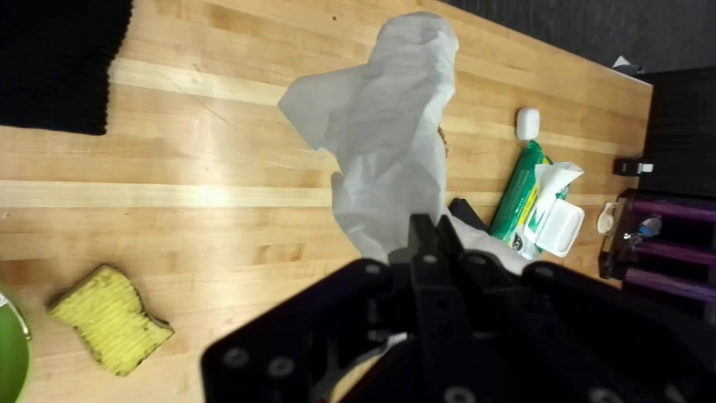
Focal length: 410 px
- Does nudging the white tissue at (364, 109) on its left side, as the camera sees it, move it closer or farther, relative to the yellow sponge?
A) closer
B) farther
- B
- Making a two-panel strip of the yellow sponge and the white tissue arranged as they are in the photo, which panel goes on the right, the yellow sponge or the white tissue?
A) the yellow sponge
B) the white tissue
- B
- If the robot must leave behind whichever item appears nearer the top of the photo, which of the yellow sponge or the white tissue does it take?
A) the white tissue
B) the yellow sponge
- B
